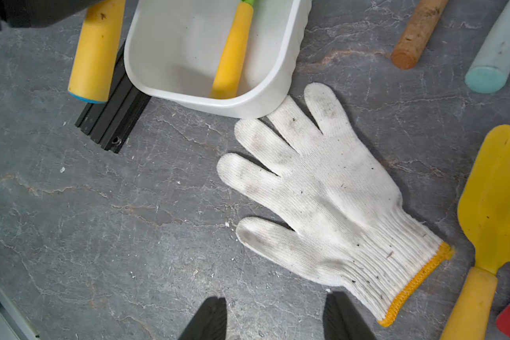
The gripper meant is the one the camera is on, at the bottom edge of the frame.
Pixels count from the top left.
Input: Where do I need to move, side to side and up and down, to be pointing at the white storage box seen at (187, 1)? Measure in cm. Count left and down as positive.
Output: (10.6, -11.0)
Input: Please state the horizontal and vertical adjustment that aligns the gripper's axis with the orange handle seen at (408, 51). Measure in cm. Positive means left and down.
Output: (-10.9, -6.9)
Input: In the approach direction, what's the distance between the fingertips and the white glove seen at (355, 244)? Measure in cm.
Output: 10.9
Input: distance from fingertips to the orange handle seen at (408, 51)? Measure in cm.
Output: 21.7
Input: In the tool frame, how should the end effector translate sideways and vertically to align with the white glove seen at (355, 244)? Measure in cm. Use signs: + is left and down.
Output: (-6.6, 6.6)
